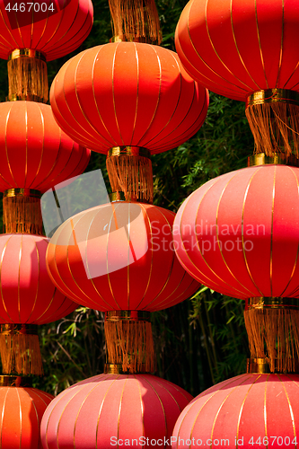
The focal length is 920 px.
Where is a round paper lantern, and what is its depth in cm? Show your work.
Location: (127, 98)
Opposite edges: (50, 92), (206, 105)
Span in the image = √((206 − 50)² + (105 − 92)²) = 157 px
Physical span ≈ 41.4 cm
Depth = focal length × physical span / span in the image = 920 × 41.4 / 157 = 242.6 cm
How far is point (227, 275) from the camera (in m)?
2.09
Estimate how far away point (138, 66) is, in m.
2.39
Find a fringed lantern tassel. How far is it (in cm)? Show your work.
Location: (128, 342)
Opposite edges: (124, 311), (134, 373)
Span in the image = √((134 − 124)² + (373 − 311)²) = 63 px
Physical span ≈ 16.5 cm
Depth = focal length × physical span / span in the image = 920 × 16.5 / 63 = 241.0 cm
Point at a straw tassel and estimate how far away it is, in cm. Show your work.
Location: (21, 212)
Opposite edges: (15, 189), (27, 233)
Span in the image = √((27 − 15)² + (233 − 189)²) = 46 px
Physical span ≈ 13.9 cm
Depth = focal length × physical span / span in the image = 920 × 13.9 / 46 = 278.0 cm
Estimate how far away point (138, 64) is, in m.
2.39
